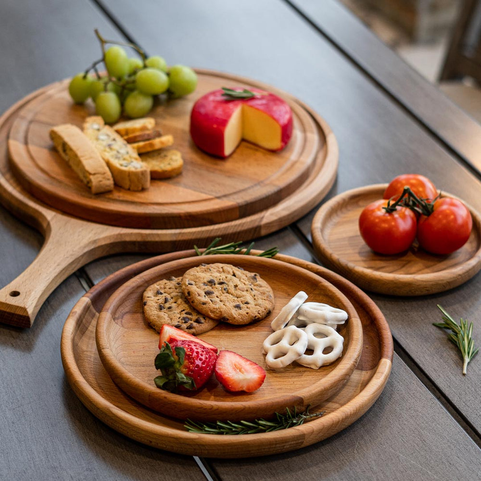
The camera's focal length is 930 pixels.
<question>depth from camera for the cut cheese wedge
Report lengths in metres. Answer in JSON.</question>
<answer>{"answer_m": 0.936}</answer>
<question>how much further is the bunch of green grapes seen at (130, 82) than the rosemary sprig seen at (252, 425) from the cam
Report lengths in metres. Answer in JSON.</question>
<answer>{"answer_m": 0.330}</answer>
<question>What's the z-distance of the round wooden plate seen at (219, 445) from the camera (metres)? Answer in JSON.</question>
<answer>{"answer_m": 0.634}</answer>
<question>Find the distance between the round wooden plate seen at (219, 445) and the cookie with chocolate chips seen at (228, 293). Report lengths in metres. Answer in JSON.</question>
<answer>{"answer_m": 0.138}</answer>
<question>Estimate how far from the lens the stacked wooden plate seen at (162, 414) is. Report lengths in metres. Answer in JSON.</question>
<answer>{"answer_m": 0.664}</answer>
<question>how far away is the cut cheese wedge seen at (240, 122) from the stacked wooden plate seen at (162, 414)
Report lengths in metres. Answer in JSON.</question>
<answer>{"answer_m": 0.370}</answer>
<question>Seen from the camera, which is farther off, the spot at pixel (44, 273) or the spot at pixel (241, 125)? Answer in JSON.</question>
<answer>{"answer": "spot at pixel (241, 125)"}</answer>
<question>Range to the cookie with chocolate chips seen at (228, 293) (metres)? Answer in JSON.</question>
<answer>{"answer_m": 0.731}</answer>
